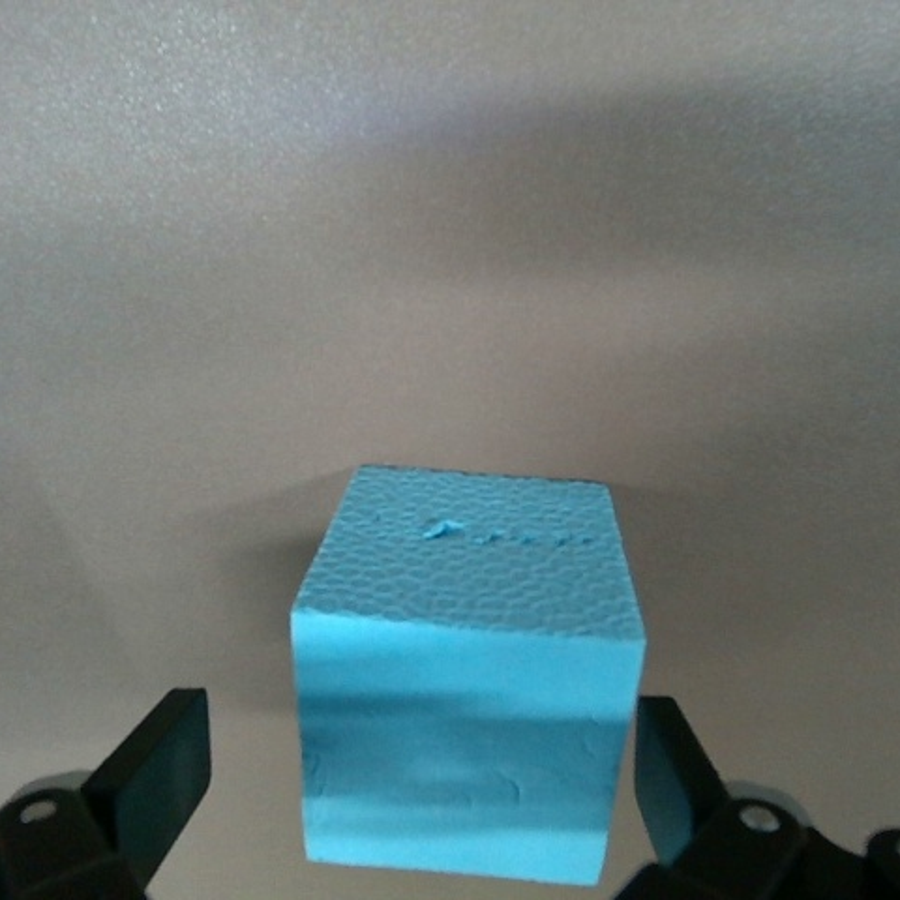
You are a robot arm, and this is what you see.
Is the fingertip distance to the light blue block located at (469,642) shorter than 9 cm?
Yes
